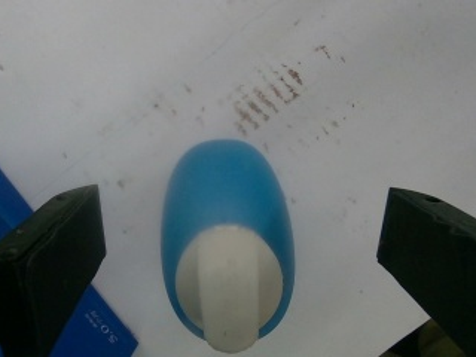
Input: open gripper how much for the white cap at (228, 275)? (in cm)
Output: Somewhere near 3 centimetres.
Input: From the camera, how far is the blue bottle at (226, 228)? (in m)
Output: It's 0.10 metres away.
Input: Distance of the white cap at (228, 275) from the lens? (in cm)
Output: Approximately 9 centimetres.
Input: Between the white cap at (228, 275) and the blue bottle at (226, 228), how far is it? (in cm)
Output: The distance is about 2 centimetres.
